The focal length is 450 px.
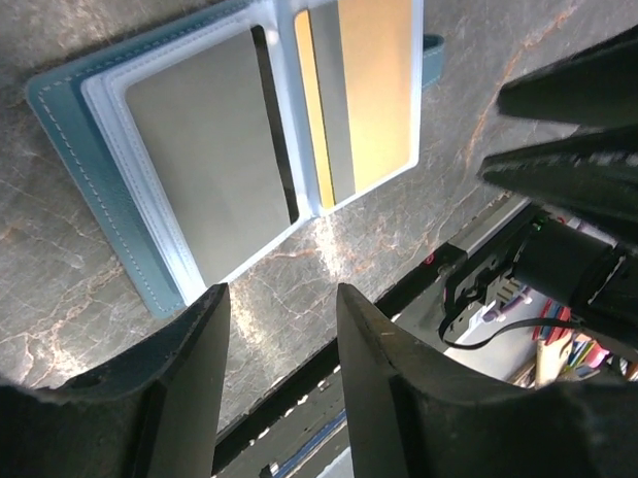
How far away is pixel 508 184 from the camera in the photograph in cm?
15.7

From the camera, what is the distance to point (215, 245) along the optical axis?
170mm

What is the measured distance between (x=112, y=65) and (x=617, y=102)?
15.7 cm

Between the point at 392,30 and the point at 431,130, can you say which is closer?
the point at 392,30

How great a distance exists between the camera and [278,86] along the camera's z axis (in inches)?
6.30

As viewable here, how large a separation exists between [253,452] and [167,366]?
0.242 metres

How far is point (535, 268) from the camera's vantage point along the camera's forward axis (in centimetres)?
38.5

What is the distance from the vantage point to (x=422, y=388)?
0.222ft

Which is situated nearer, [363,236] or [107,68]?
[107,68]

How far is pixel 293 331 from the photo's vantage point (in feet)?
0.840

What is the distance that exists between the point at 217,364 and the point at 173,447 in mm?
43

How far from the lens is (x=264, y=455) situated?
30.1cm

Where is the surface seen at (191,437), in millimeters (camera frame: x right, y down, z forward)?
(-25, 39, 85)

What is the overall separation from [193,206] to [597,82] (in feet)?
0.453

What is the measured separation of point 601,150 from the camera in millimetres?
129

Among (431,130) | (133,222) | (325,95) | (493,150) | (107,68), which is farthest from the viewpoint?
(493,150)

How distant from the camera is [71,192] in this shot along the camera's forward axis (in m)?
0.138

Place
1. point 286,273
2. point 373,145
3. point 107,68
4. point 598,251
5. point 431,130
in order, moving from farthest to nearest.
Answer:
point 598,251 > point 431,130 > point 286,273 > point 373,145 > point 107,68

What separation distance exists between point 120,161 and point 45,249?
4.2 cm

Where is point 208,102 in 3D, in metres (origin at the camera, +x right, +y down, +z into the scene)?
(-0.036, -0.044, 0.142)

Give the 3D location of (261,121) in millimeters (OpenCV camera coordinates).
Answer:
(-21, -43, 161)

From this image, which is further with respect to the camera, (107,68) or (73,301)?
(73,301)

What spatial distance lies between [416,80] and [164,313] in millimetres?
148
